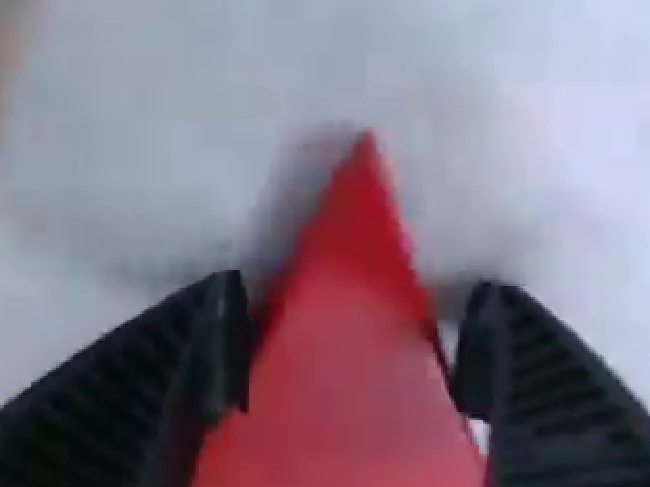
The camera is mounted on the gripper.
**What is the distance between the camera and the red triangle seen at [343, 446], in cm? Number only.**
12.6

**the depth at the spot at [519, 335], in cm? Number only.**
10.8

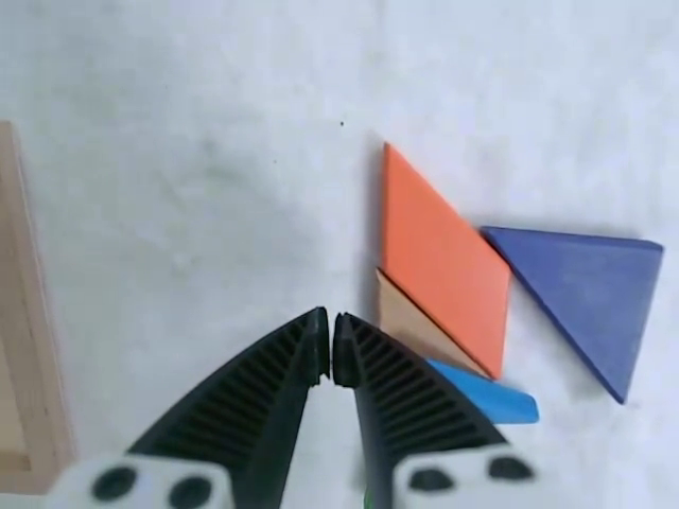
**What is the distance between the camera and the bench seen at [160, 139], in cm? Number only.**
13.0

**the depth at the spot at [387, 354], in cm? Number only.**
10.6

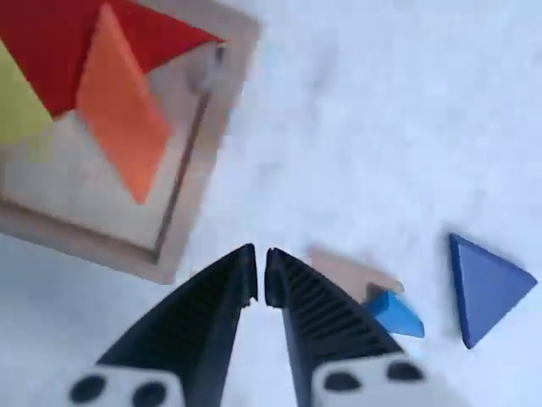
**What is the distance between the camera and the spot at [500, 137], in cm? Number only.**
15.0

**the depth at the spot at [410, 315], in cm? Number only.**
17.9

